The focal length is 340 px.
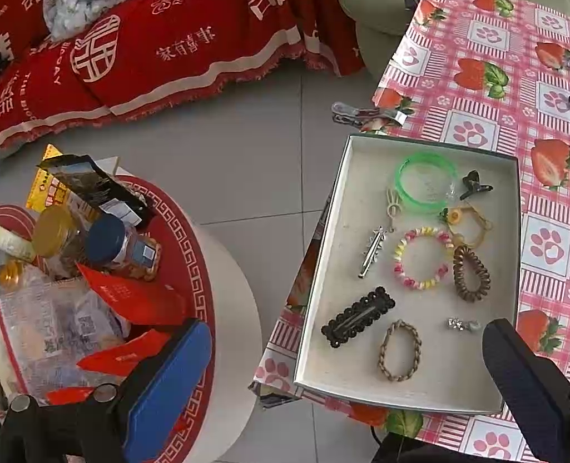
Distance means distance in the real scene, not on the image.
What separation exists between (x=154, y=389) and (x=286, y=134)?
112.7 cm

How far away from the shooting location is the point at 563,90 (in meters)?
0.372

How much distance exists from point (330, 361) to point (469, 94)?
1.329 ft

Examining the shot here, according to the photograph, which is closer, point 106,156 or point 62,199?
point 62,199

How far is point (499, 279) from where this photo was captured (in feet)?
1.038

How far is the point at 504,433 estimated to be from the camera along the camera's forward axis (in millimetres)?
262

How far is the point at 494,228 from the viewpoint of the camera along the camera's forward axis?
13.29 inches

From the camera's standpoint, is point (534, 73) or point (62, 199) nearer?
point (534, 73)

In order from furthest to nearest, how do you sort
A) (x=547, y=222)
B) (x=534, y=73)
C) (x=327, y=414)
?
(x=327, y=414), (x=534, y=73), (x=547, y=222)

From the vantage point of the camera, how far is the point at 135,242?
0.612m

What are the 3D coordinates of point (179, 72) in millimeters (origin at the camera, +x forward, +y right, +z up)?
(1099, -397, 557)

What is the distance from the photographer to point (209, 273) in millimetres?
656

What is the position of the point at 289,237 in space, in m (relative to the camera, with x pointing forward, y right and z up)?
(1.015, 0.013, -0.016)

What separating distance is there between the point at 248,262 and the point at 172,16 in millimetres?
840

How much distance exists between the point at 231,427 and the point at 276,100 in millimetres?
1069

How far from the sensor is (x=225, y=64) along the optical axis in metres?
1.068

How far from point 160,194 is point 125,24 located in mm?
731

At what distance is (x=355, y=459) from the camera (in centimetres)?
76.0

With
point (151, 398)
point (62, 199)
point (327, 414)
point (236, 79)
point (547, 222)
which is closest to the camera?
point (151, 398)

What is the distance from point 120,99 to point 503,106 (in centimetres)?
130.3

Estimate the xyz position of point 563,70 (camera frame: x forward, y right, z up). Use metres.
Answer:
(0.384, 0.451, 0.276)

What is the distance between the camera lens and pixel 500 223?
0.337 m

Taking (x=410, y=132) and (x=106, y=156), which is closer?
(x=410, y=132)
